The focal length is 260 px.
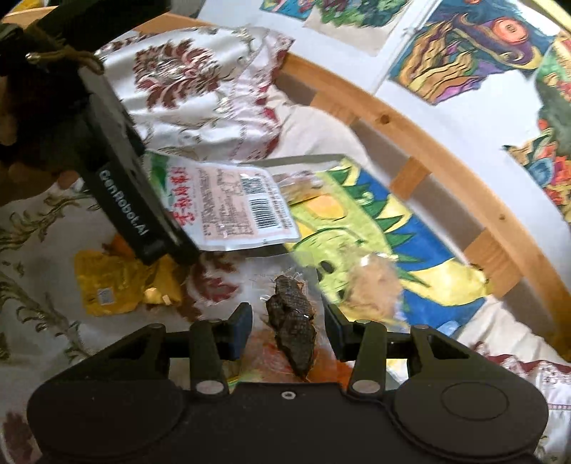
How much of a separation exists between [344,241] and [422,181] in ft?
0.716

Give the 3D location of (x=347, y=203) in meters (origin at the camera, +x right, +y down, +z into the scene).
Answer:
(0.096, -0.069, 0.420)

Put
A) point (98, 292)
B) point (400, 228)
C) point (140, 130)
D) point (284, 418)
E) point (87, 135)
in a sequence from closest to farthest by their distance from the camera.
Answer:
1. point (284, 418)
2. point (87, 135)
3. point (98, 292)
4. point (140, 130)
5. point (400, 228)

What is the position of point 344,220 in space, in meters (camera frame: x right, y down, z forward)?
(0.084, -0.039, 0.387)

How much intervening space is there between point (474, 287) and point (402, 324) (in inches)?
6.73

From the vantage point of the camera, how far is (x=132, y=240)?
0.325 ft

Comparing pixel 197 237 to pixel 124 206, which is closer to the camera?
pixel 124 206

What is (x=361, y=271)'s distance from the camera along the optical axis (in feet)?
0.958

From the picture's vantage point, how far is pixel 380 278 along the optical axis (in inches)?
11.48

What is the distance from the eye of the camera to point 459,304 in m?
0.308

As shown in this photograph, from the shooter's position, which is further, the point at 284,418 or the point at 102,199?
the point at 102,199

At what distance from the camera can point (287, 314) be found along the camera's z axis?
0.138 metres

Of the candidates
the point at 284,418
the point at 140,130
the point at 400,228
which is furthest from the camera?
the point at 400,228

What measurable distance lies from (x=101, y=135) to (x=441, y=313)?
37.6 centimetres

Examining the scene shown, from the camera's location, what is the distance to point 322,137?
18.87 inches

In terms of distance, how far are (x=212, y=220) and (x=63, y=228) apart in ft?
0.499

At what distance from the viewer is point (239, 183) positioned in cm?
23.9

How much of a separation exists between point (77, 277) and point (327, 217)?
321 millimetres

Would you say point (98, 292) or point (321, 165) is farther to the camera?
point (321, 165)

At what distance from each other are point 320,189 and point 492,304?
327 mm

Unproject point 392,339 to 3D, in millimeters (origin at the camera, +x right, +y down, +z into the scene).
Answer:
(38, 34, 88)

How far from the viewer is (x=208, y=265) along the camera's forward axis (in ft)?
0.820

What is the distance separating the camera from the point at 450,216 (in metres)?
0.423
